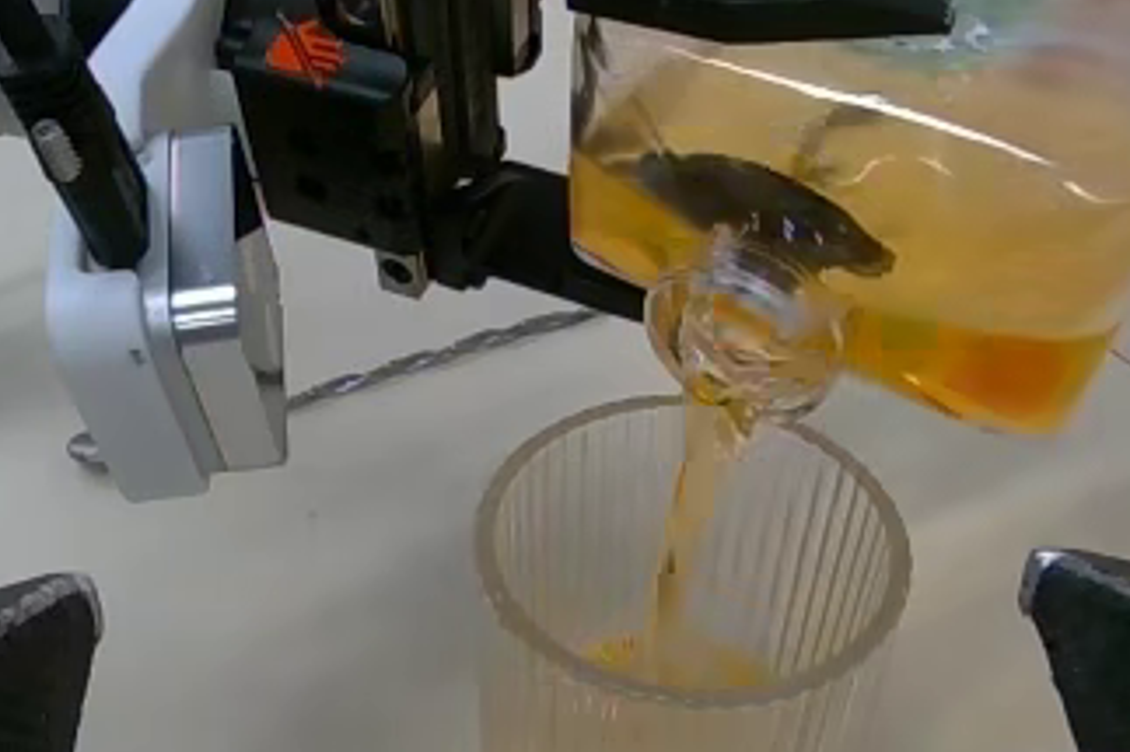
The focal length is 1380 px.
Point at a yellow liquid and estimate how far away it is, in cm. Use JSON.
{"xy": [1012, 183], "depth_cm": 18.3}
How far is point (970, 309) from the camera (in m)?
0.196
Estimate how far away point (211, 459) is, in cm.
20.0
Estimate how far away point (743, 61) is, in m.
0.190
